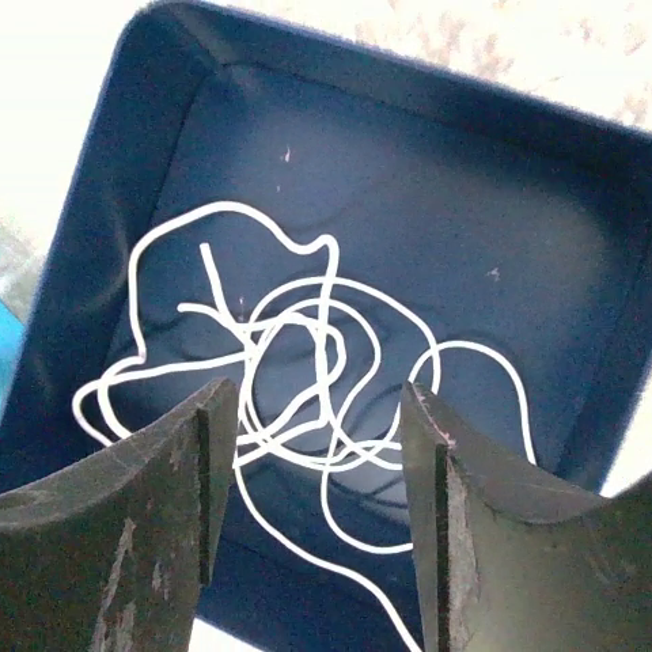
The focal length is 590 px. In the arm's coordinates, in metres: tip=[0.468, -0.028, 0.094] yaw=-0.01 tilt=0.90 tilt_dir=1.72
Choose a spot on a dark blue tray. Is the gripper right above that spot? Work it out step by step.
Dark blue tray: pixel (511, 211)
Going straight down, the gripper lands at: (368, 374)
Error right in the image ≈ 0.053 m
Error up in the image ≈ 0.061 m
Image right, in the arm's axes = (cos(yaw), sin(yaw)) = (cos(-0.01), sin(-0.01)) = (1.000, -0.010)
Image up, in the arm's axes = (-sin(yaw), cos(yaw)) = (0.010, 1.000)
Move = error right × image right + error up × image up = 0.053 × (1.000, -0.010) + 0.061 × (0.010, 1.000) = (0.054, 0.060) m
New position = tip + move = (0.468, -0.028) + (0.054, 0.060) = (0.522, 0.032) m
Length of the move = √(0.054² + 0.060²) = 0.081 m
Lined up (within 0.02 m)? 0.081 ≥ 0.02, so no
